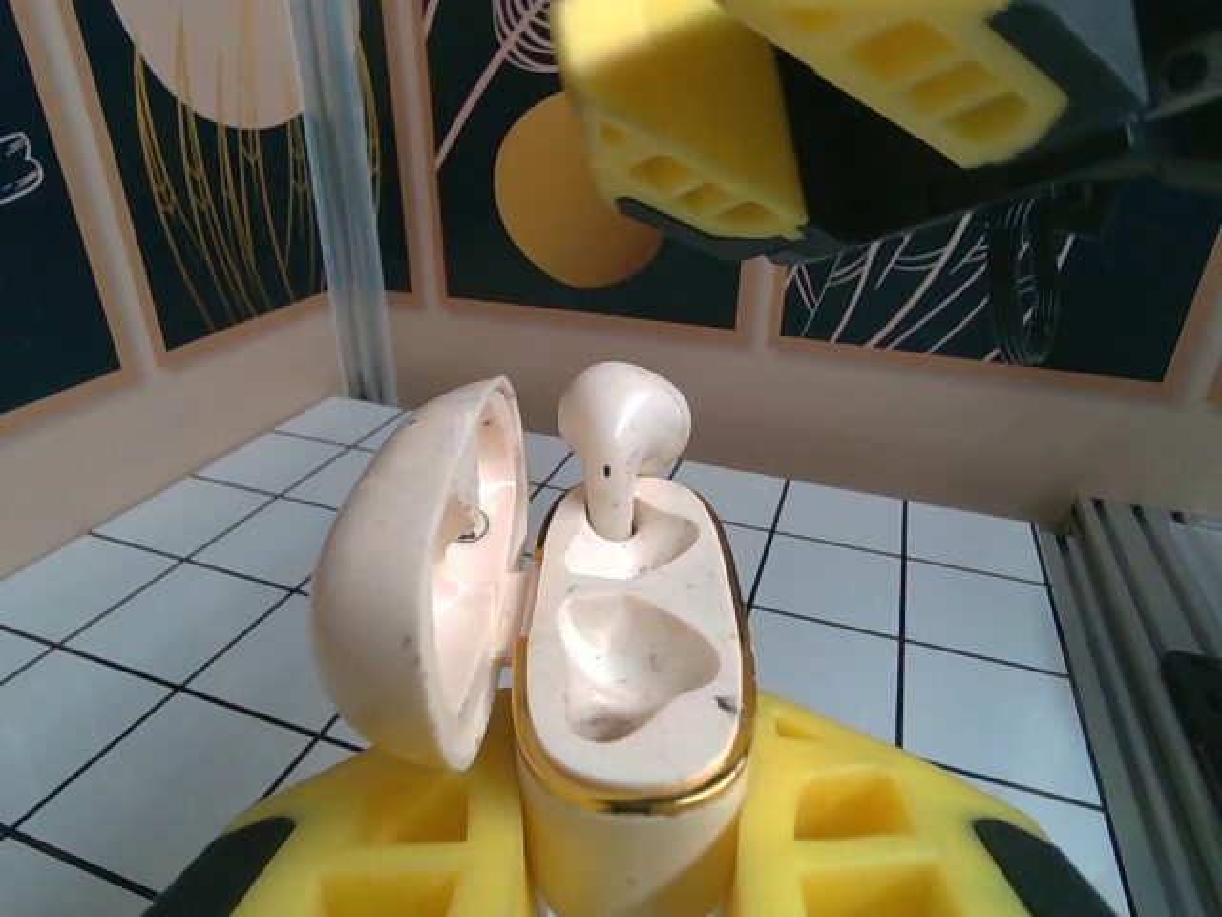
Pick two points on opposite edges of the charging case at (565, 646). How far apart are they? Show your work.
Real size ≈ 4.7 cm
Edges: (368, 468), (738, 803)
Size in pixels = √((738 - 368)² + (803 - 468)²) = 499 px
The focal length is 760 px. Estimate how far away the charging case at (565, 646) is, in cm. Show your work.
Depth = focal length × real size / size in pixels = 760 × 4.7 / 499 = 7.2 cm
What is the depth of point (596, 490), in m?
0.09
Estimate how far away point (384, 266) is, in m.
0.81
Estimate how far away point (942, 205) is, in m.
0.15
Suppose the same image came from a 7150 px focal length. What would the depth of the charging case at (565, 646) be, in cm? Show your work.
Depth = focal length × real size / size in pixels = 7150 × 4.7 / 499 = 67.3 cm
